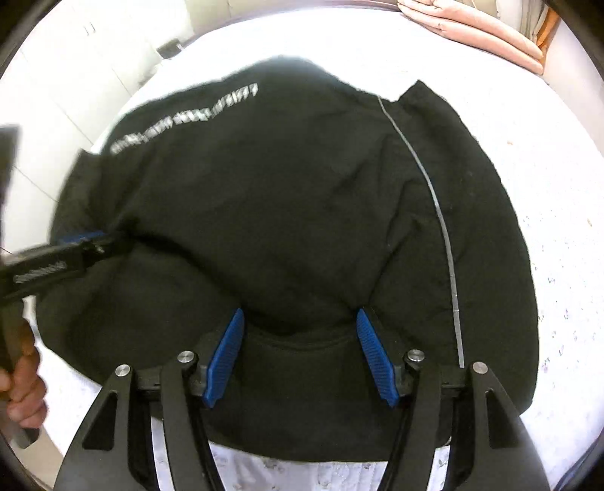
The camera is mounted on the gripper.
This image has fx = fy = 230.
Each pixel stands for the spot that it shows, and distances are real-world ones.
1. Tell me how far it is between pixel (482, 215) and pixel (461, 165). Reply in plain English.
They're about 44 millimeters apart.
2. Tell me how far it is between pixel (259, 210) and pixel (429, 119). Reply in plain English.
They're about 169 millimeters apart.
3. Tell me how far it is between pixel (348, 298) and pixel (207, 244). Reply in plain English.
They're about 84 millimeters apart.
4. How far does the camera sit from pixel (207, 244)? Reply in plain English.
126 millimeters.
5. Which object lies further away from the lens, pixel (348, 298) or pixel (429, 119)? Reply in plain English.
Pixel (429, 119).
